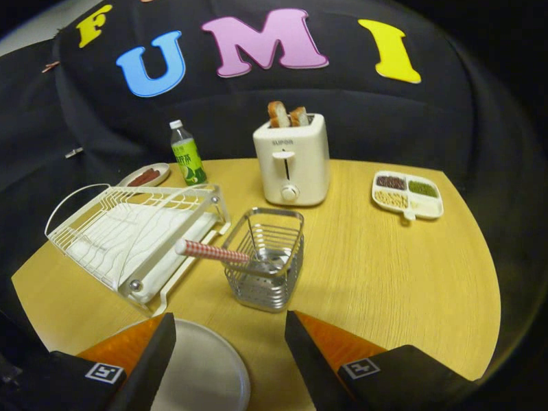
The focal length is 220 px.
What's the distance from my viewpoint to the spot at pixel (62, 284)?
The camera is 29.8 cm from the spot at pixel (62, 284).
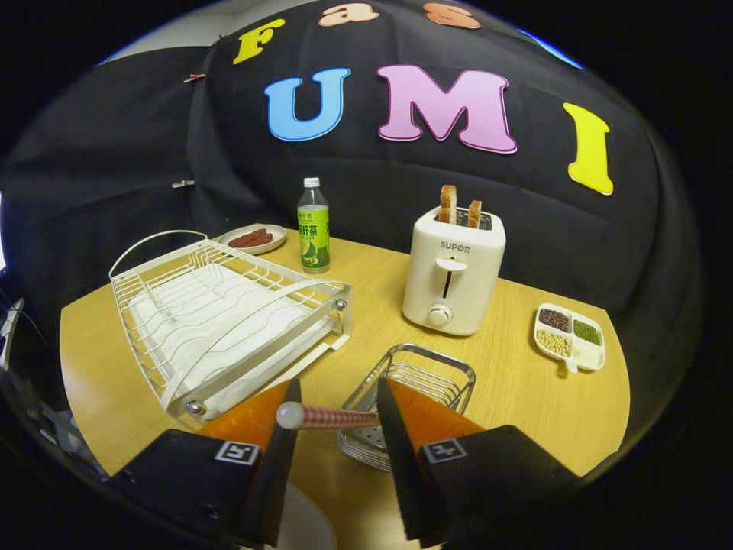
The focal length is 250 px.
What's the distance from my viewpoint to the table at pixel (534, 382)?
The camera is 24.2 cm from the table at pixel (534, 382).
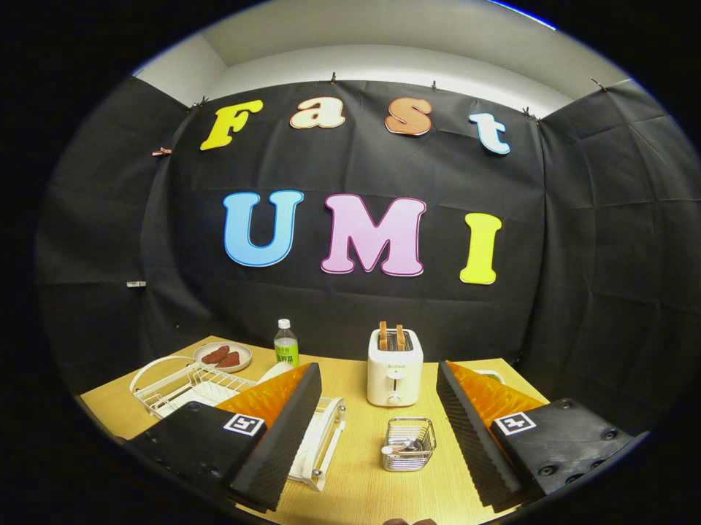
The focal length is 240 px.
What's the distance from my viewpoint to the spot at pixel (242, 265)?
The camera is 81.3 cm from the spot at pixel (242, 265).
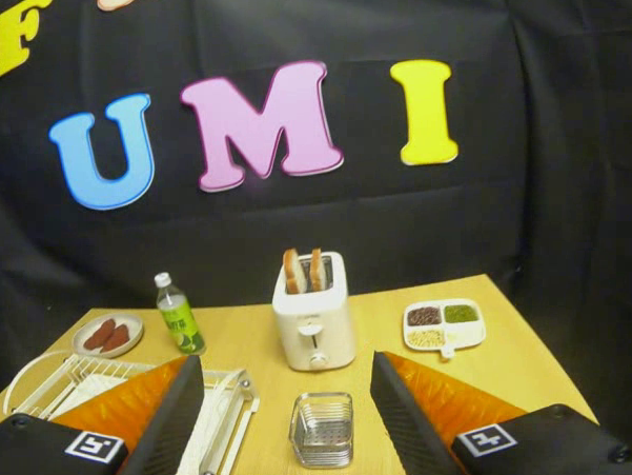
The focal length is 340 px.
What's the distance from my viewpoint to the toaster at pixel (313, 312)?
The camera is 51.8 cm from the toaster at pixel (313, 312).
